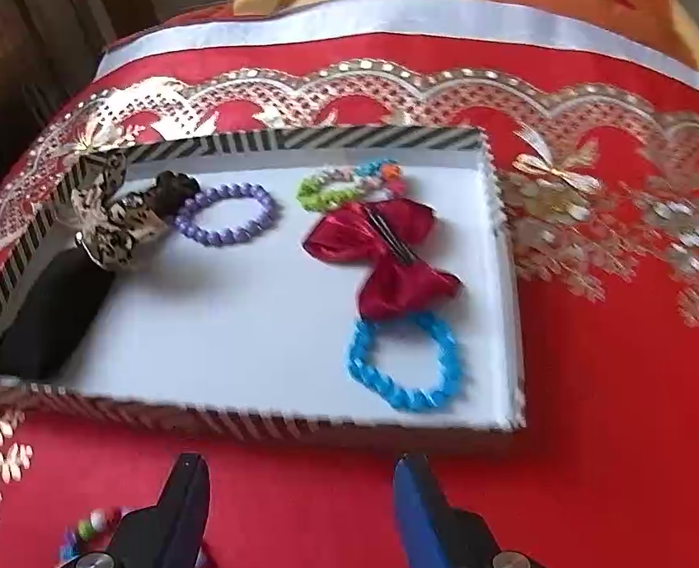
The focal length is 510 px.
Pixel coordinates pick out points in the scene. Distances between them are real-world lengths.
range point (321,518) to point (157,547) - 0.152 m
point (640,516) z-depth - 0.195 m
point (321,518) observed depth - 0.213 m
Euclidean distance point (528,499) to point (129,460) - 0.202 m
